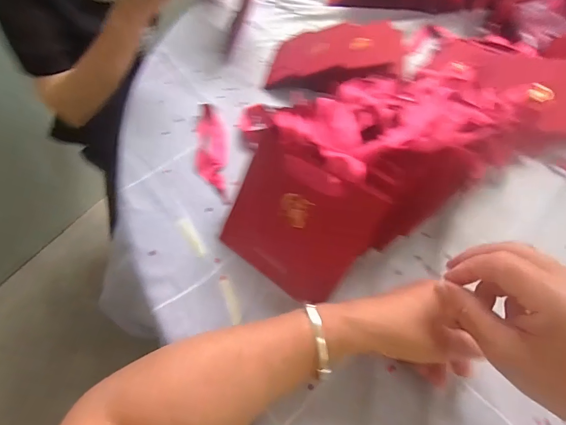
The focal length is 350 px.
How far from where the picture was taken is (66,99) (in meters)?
0.57

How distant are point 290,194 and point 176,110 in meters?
0.28

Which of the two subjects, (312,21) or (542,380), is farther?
(312,21)

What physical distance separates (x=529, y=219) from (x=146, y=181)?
482mm

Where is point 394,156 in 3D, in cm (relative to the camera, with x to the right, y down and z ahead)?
(10.2, -5.2, 33.1)

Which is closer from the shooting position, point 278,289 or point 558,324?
point 558,324

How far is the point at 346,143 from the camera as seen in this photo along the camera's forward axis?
33.2cm

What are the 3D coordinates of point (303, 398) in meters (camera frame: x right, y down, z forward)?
(0.017, 0.164, 0.313)

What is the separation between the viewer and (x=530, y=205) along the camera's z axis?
46.6 centimetres

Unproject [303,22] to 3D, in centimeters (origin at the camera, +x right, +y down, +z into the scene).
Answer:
(4.0, -40.1, 73.3)

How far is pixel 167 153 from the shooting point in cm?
46.3

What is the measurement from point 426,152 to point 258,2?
1.913 ft

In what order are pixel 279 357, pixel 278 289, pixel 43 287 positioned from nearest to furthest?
1. pixel 279 357
2. pixel 278 289
3. pixel 43 287

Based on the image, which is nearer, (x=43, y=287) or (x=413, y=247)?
(x=413, y=247)

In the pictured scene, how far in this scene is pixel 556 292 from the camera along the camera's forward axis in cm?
21.2

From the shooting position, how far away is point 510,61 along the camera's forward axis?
58.4cm

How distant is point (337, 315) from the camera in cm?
27.6

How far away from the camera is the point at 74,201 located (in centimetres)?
147.1

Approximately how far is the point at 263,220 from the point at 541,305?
0.748 ft

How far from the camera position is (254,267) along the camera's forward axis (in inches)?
14.80

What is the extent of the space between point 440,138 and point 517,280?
16.9 cm

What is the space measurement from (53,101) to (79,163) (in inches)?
38.21

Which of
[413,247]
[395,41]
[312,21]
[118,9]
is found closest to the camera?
[413,247]
